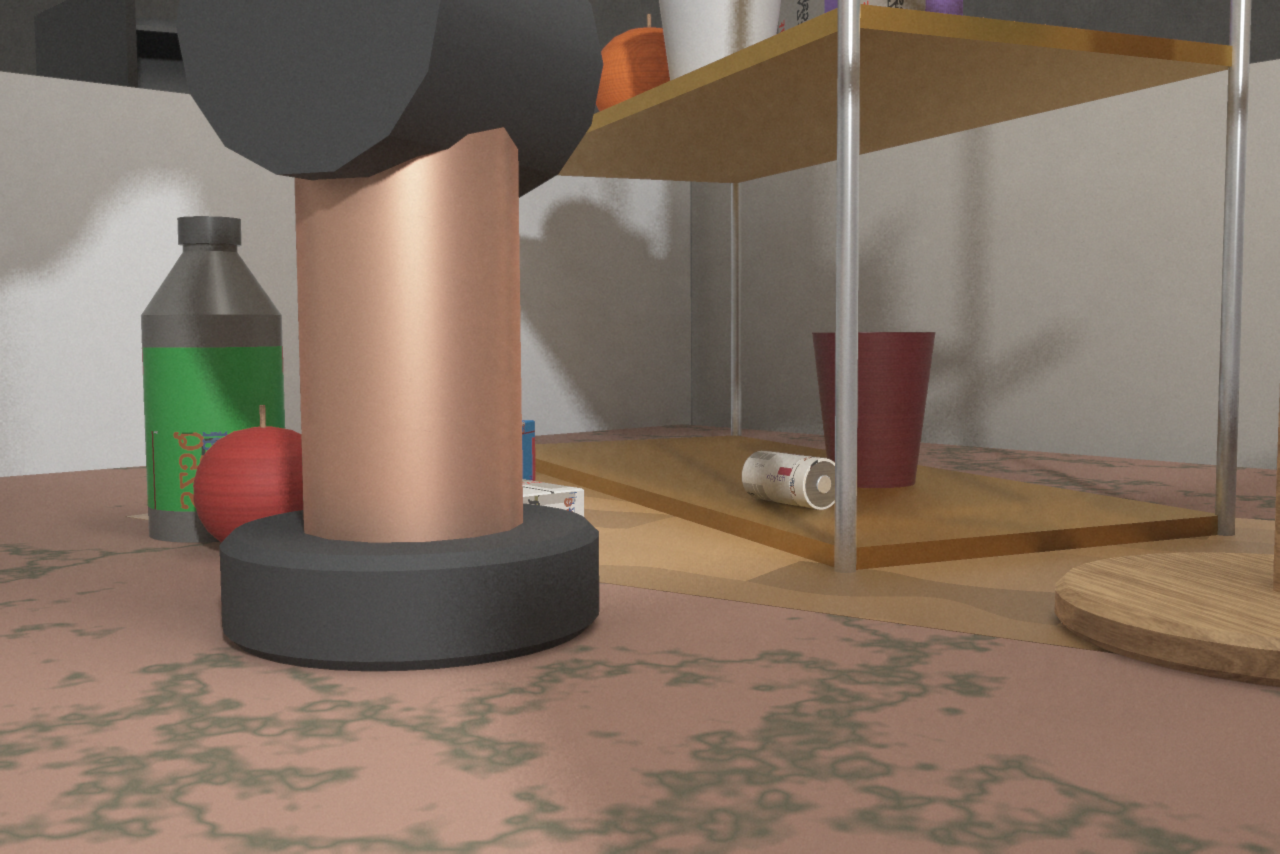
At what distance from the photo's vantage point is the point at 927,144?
3.632ft

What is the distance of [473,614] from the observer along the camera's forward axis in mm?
375

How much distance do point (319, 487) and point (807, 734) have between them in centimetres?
18.0

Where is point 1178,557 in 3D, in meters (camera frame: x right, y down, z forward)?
(0.203, 0.049, 0.472)

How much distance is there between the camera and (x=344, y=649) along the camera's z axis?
0.371m

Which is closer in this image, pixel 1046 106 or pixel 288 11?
pixel 288 11

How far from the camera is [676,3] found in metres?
0.700

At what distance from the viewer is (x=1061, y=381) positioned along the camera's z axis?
102.4 centimetres

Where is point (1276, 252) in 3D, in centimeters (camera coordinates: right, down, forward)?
(45.3, -12.4, 89.3)

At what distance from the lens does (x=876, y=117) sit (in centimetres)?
72.5

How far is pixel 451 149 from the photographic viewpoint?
390 millimetres

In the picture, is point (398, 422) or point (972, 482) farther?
point (972, 482)

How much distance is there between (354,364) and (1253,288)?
0.745m

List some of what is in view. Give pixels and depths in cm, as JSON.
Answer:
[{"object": "bottle", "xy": [204, 367], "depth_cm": 59.6}, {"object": "cup", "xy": [881, 402], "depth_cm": 70.5}]

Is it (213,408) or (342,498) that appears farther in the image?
(213,408)

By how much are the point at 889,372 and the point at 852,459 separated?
0.199m

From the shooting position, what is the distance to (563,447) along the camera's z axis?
971mm

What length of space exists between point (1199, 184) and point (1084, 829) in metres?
0.796
